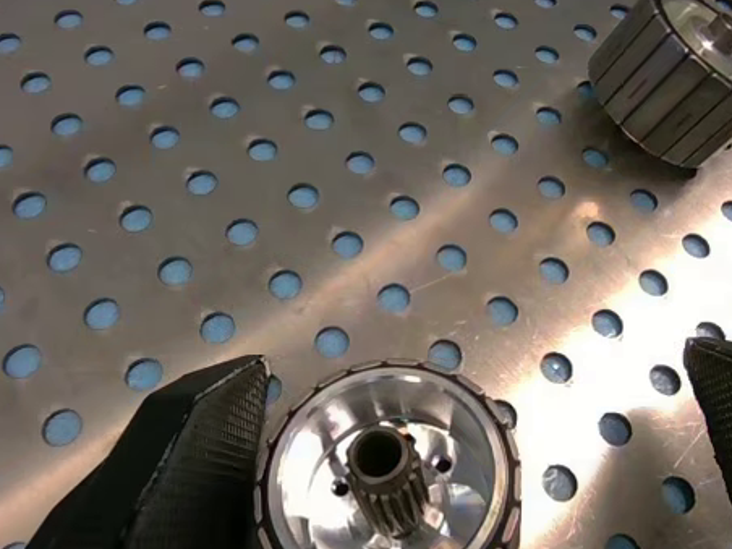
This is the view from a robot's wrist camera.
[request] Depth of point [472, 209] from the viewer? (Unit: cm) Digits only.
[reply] 13.9
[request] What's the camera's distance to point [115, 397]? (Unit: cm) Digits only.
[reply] 11.6
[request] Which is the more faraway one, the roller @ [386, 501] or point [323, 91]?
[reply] point [323, 91]
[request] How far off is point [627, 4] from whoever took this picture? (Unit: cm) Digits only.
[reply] 18.1
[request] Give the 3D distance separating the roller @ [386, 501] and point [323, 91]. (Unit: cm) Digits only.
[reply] 10.5
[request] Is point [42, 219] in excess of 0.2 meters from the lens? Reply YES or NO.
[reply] NO.
